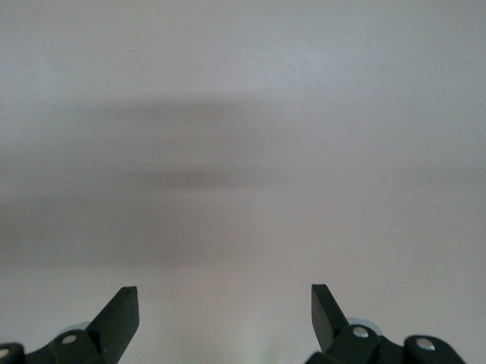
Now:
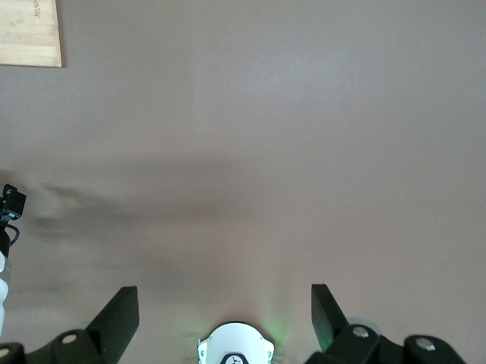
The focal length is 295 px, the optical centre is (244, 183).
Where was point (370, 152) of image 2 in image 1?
[374, 223]
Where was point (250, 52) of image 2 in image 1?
[225, 107]
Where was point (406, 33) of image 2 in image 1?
[426, 84]
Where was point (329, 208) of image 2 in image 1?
hidden
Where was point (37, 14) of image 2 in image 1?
out of view
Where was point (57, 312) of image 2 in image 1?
out of view
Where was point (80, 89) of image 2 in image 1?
[14, 151]
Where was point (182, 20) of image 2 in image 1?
[137, 67]
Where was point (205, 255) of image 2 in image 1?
[179, 333]
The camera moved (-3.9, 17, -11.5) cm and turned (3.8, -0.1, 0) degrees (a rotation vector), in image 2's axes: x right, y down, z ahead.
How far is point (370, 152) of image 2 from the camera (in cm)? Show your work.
In image 1: (374, 223)
Lens distortion: small
Corrected for the turn = (374, 223) rotated by (-3.8, 0.1, 0) degrees = (376, 243)
Disparity in y = 243 - 152 = 91 px
Pixels from centre = 243 - 183 = 60 px
Depth = (focal length * move down - pixels from centre * move ahead) / disparity = (295 * 17 - 60 * (-11.5)) / 91 = (5015 - (-690)) / 91 = 5705 / 91 = 62.7 cm
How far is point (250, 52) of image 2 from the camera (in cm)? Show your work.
In image 1: (225, 107)
Lens distortion: small
Corrected for the turn = (225, 107) rotated by (-3.8, 0.1, 0) degrees = (226, 128)
Disparity in y = 128 - 52 = 76 px
Pixels from centre = 128 - 183 = -55 px
Depth = (focal length * move down - pixels from centre * move ahead) / disparity = (295 * 17 - (-55) * (-11.5)) / 76 = (5015 - 632.5) / 76 = 4382.5 / 76 = 57.7 cm
